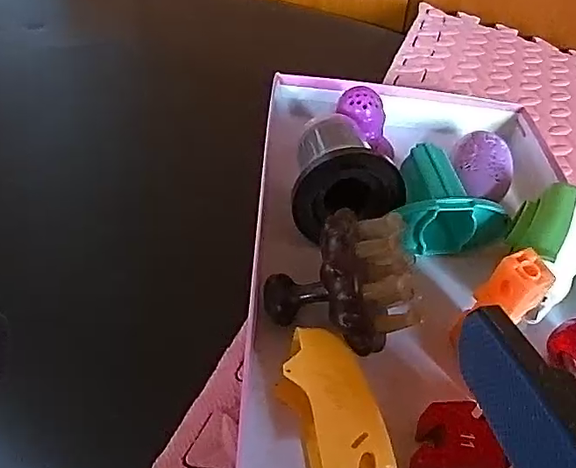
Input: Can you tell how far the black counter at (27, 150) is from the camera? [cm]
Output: 37.8 centimetres.
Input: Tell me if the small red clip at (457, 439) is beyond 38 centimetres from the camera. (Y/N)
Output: N.
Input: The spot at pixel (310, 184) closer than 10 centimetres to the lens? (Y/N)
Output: N.
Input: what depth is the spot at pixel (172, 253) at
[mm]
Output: 314 millimetres.
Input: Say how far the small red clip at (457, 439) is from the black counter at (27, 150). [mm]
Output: 353 millimetres.
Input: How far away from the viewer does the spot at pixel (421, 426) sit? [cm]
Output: 21.5 centimetres.
